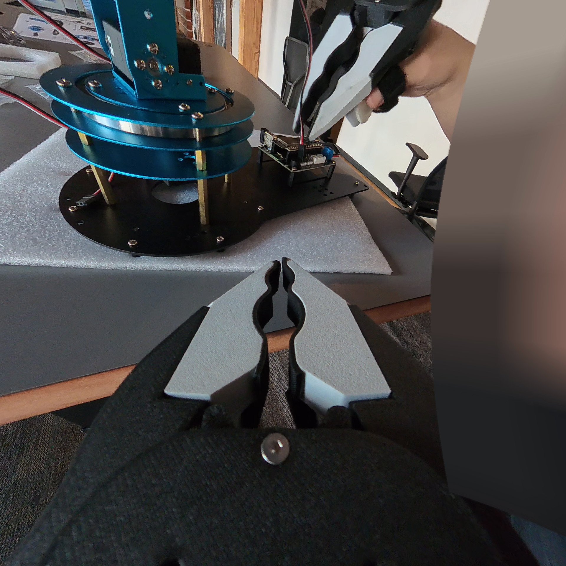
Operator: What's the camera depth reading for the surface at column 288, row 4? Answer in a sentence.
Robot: Relative to the camera, the surface at column 288, row 4 sits at a depth of 398.7cm.
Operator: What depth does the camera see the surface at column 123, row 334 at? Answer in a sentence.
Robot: The surface at column 123, row 334 lies at roughly 12.8cm from the camera.
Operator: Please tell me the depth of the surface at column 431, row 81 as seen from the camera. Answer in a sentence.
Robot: The distance from the camera to the surface at column 431, row 81 is 23.5cm.
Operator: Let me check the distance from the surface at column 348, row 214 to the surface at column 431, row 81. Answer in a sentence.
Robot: Measured point to point, the surface at column 348, row 214 and the surface at column 431, row 81 are 15.1cm apart.
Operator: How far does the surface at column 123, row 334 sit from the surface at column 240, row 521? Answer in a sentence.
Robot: A string stretched from the surface at column 240, row 521 to the surface at column 123, row 334 would measure 11.9cm.
